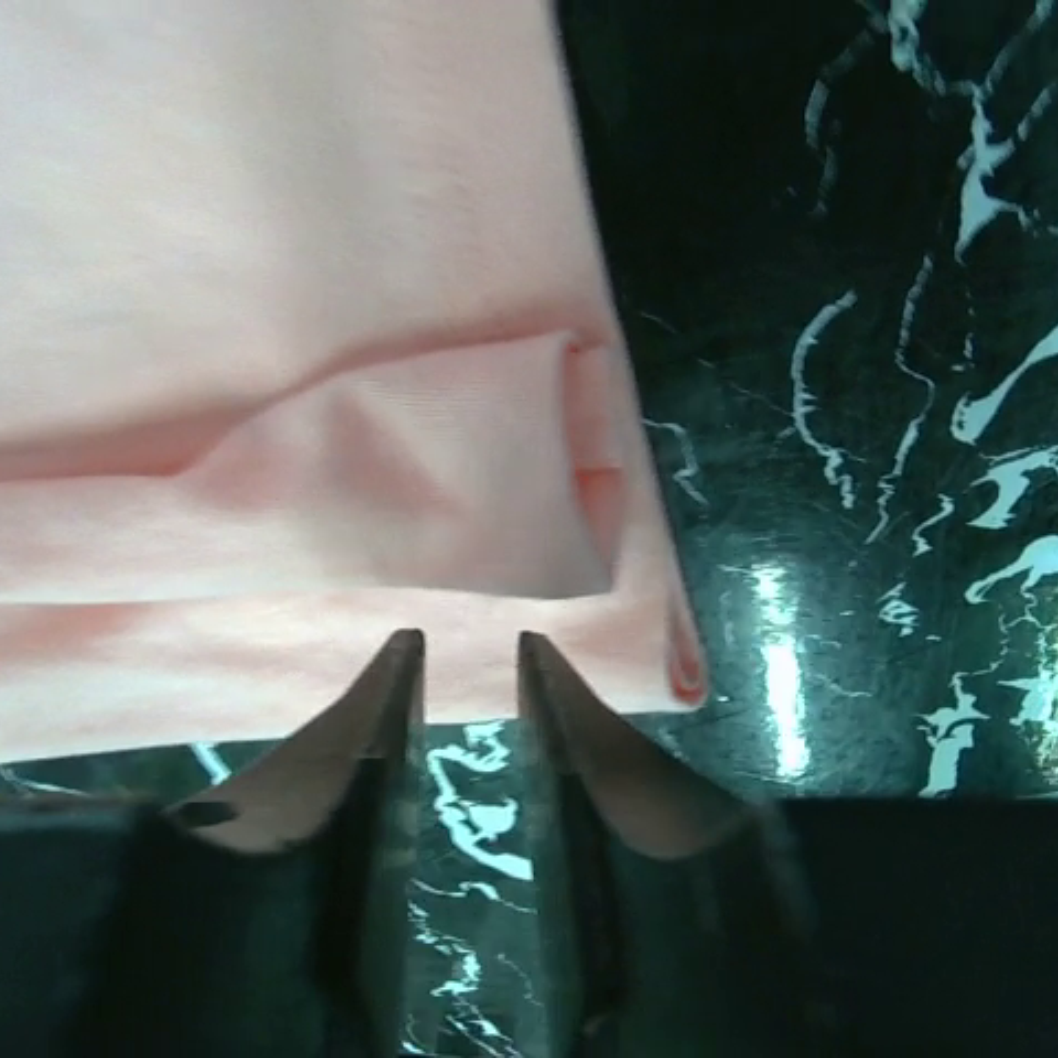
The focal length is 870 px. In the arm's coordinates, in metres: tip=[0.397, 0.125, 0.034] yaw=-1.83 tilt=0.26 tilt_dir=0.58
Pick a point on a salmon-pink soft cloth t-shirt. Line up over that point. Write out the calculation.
Salmon-pink soft cloth t-shirt: pixel (197, 362)
Where the gripper would land: (497, 546)
Error right in the picture ~ -0.052 m
Error up in the picture ~ 0.038 m
Picture right, in the arm's axes = (cos(yaw), sin(yaw)) = (cos(-1.83), sin(-1.83)) = (-0.256, -0.967)
Picture up, in the arm's axes = (-sin(yaw), cos(yaw)) = (0.967, -0.256)
Move = error right * picture right + error up * picture up = -0.052 * (-0.256, -0.967) + 0.038 * (0.967, -0.256) = (0.050, 0.041) m
Target = tip + move = (0.397, 0.125) + (0.050, 0.041) = (0.447, 0.166) m
Length of the move = sqrt(0.050**2 + 0.041**2) = 0.065 m
Lined up to begin with (within 0.02 m)? 0.065 >= 0.02, so no
